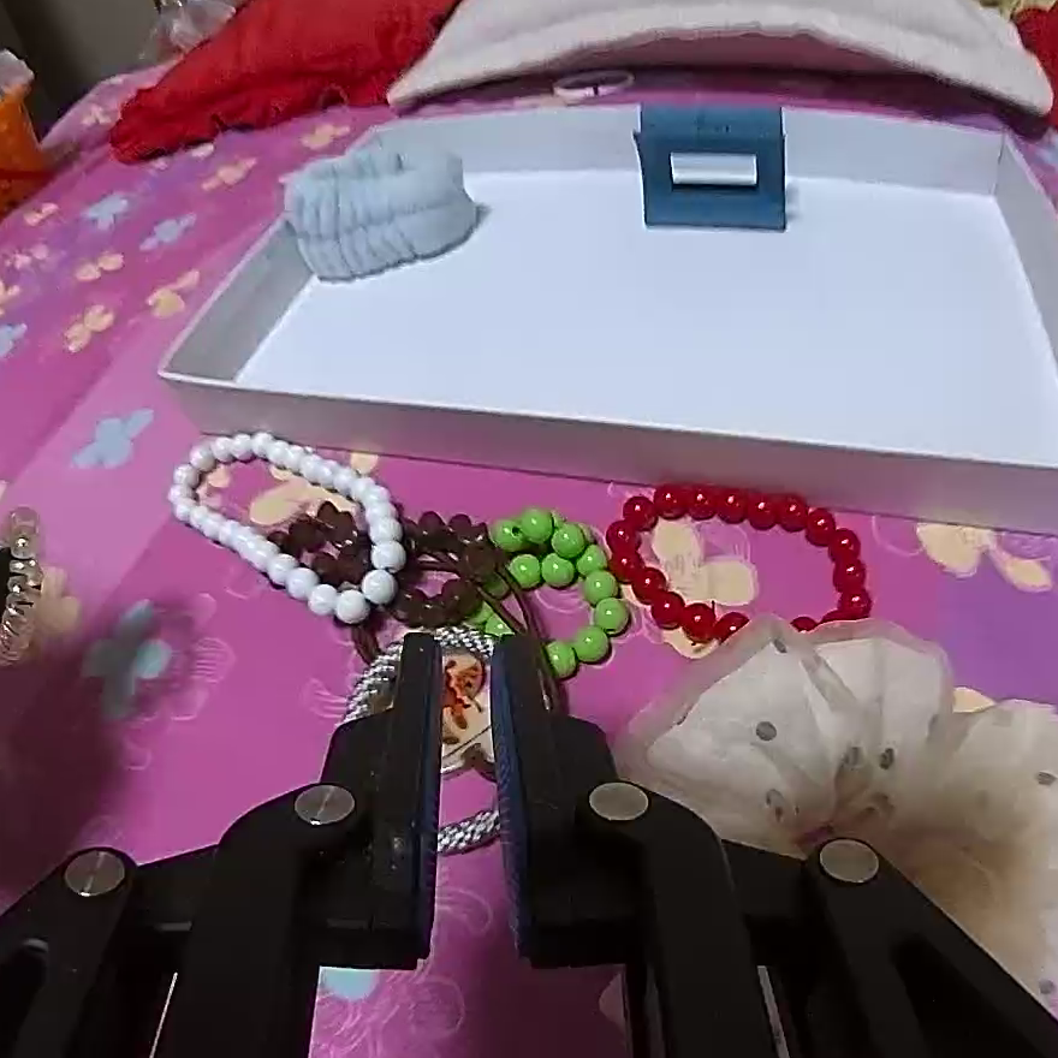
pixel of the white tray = <564, 437>
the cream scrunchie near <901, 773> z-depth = 123 mm.
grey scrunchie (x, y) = <378, 214>
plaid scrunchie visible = False.
